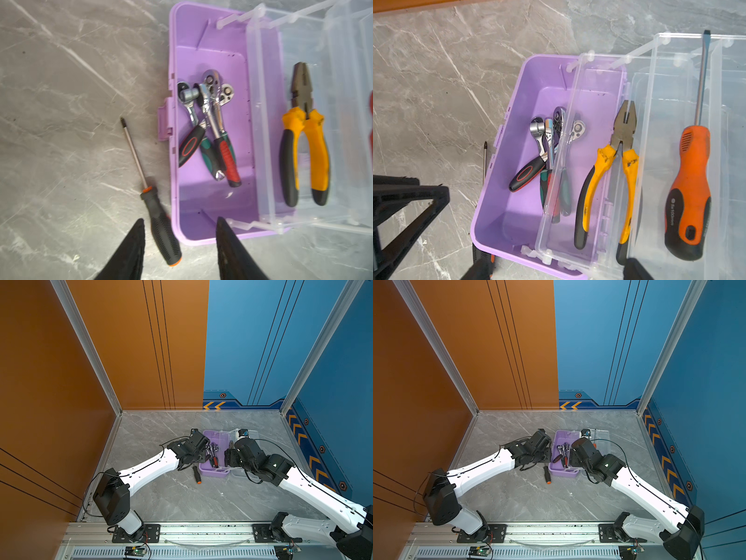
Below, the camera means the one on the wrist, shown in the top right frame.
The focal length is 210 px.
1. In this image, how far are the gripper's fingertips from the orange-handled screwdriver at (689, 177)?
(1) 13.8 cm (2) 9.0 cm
(1) 13.8 cm
